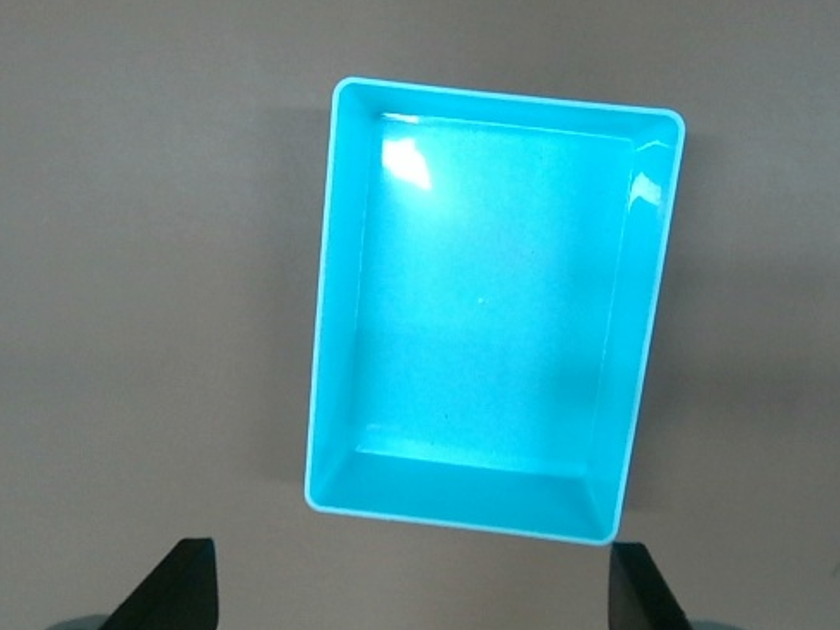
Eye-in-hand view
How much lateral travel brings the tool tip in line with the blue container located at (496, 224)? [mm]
Looks like 45 mm right.
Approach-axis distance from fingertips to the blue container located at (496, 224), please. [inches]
Roughly 16.3 in.
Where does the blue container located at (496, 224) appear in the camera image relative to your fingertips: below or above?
The blue container located at (496, 224) appears above the fingertips in the camera image.
